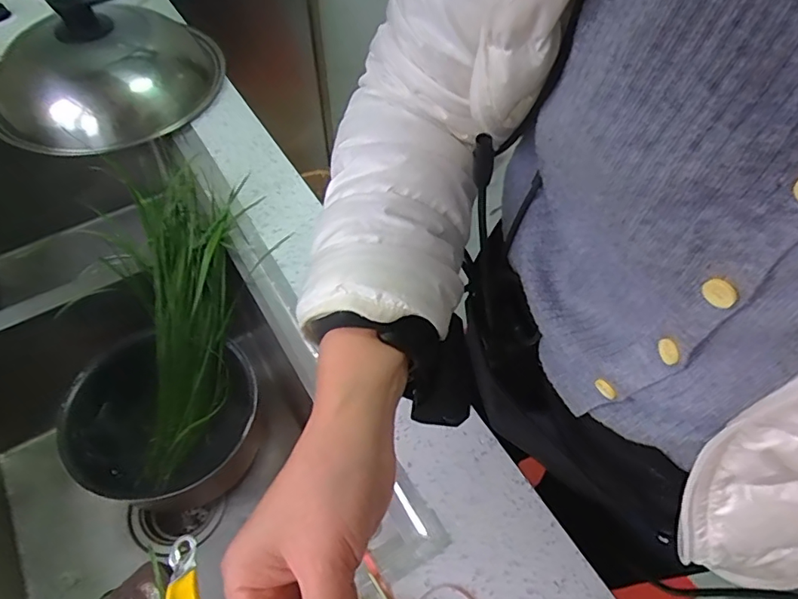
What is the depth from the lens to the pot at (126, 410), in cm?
62.6
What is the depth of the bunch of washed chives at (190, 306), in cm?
61.1
